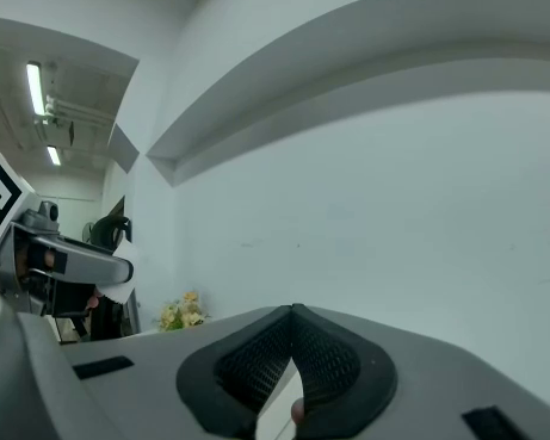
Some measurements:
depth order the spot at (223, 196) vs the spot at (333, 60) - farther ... the spot at (223, 196)
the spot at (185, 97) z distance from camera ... 521 mm
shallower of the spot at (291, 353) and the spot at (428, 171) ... the spot at (291, 353)
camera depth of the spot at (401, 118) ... 281 mm
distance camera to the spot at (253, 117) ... 533 mm
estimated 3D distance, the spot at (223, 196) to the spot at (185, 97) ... 374 mm
